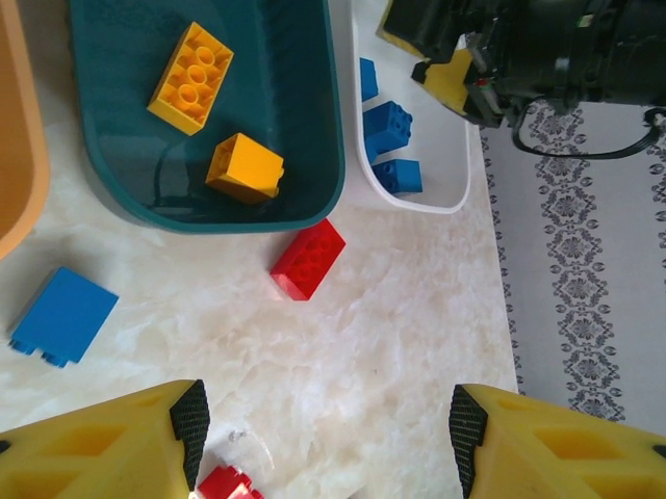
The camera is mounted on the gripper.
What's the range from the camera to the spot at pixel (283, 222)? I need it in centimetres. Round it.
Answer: The camera is 25 cm from the spot at pixel (283, 222).
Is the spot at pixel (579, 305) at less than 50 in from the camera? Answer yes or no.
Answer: yes
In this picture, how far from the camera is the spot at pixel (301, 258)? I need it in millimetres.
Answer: The camera is 315 mm from the spot at pixel (301, 258).
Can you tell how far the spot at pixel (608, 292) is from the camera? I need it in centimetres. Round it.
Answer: Approximately 56 cm.
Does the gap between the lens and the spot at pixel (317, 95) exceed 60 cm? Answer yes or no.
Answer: no
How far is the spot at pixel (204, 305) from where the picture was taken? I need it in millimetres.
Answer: 282 mm, roughly.
